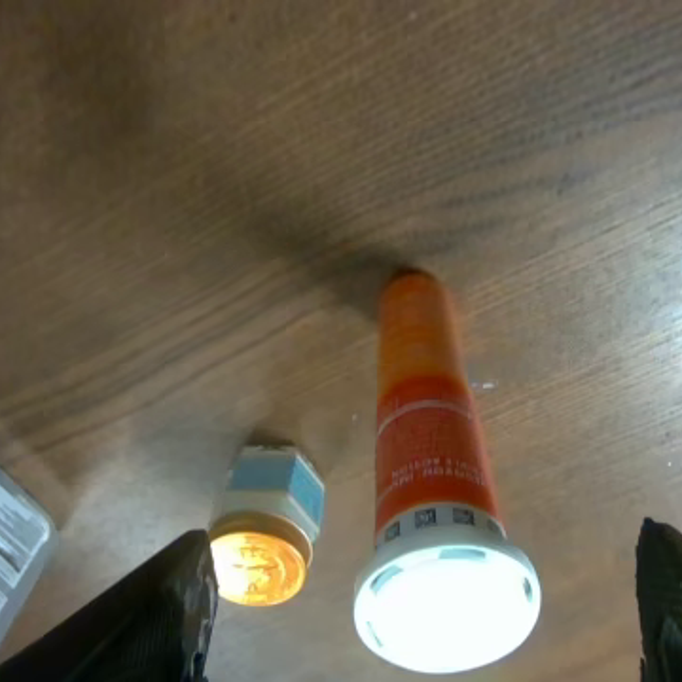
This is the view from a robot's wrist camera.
Tell me the distance from the viewpoint to the container seen at (448, 605). Answer in a sentence.
Answer: The distance from the camera to the container seen at (448, 605) comes out to 11.1 cm.
I'd like to know the vertical offset, gripper frame, from my fingers' line to the container seen at (448, 605). Answer in a sentence.
Answer: For the arm to point straight at the container seen at (448, 605), its up/down shift in the gripper's own frame is 1.9 cm down.
Need the left-right offset of the container seen at (448, 605) wrt the fingertips. Answer in a sentence.
Answer: The off-center distance of the container seen at (448, 605) from the gripper centerline is 0.8 cm to the right.
